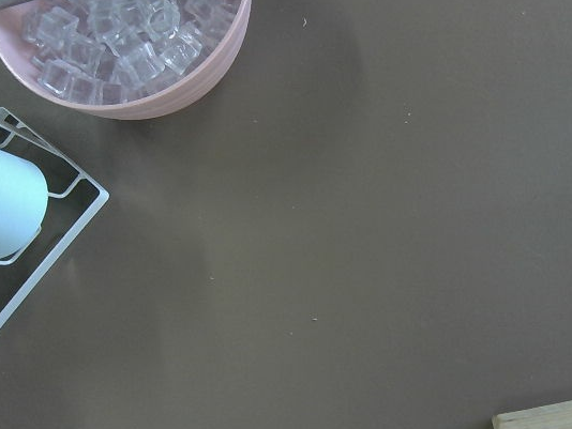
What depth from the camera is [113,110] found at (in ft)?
1.129

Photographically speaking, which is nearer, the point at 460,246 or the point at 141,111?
the point at 141,111

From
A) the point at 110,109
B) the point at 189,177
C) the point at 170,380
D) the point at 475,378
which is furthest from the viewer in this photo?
the point at 189,177

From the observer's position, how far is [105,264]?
42.0 centimetres

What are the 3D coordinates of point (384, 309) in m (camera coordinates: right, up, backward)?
(0.076, -0.074, -0.387)

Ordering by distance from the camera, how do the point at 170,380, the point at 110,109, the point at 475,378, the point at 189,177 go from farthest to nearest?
1. the point at 189,177
2. the point at 170,380
3. the point at 475,378
4. the point at 110,109

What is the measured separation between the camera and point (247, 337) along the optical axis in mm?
396

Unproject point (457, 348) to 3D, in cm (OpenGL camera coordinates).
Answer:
(13.1, -10.2, -37.6)

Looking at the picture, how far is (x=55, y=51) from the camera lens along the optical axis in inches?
15.08

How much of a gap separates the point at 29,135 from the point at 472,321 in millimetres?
402

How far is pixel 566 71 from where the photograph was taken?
40.3cm

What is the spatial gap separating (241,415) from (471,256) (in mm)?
219

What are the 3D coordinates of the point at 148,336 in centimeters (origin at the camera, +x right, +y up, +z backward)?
(-11.3, -10.0, -40.5)

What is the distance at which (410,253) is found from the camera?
39.3cm

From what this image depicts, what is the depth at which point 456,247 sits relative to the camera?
15.32 inches

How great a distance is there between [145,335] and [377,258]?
19.9 centimetres

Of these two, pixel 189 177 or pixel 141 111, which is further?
pixel 189 177

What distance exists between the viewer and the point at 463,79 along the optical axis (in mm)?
411

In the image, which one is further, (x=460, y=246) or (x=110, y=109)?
(x=460, y=246)

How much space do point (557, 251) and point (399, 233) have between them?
0.119 metres

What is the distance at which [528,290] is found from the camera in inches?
14.87

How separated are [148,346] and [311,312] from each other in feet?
0.446

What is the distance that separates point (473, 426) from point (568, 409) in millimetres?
65
